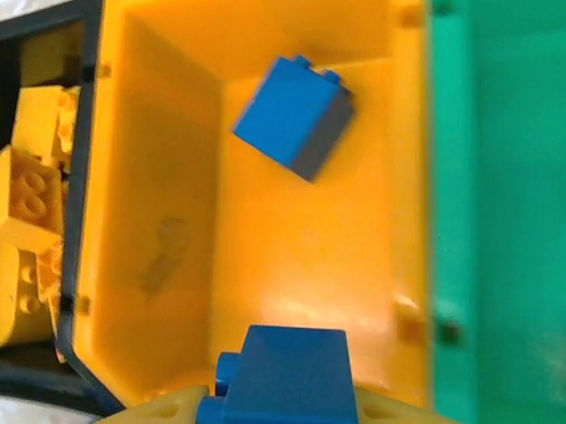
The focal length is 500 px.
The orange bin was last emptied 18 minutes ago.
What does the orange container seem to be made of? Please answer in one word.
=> Plastic
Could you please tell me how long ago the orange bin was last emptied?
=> 18 minutes ago
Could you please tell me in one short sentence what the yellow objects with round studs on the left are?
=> They are toy building bricks.
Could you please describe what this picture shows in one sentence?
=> A blue toy brick lies in an orange bin while another blue brick is in the foreground, with a black bin of yellow bricks on the left and a green bin on the right.
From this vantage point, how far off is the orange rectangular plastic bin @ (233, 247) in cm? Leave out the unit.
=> 24.0
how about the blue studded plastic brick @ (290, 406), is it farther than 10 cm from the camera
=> no
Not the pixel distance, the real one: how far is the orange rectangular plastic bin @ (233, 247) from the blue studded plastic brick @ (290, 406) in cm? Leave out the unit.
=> 17.4
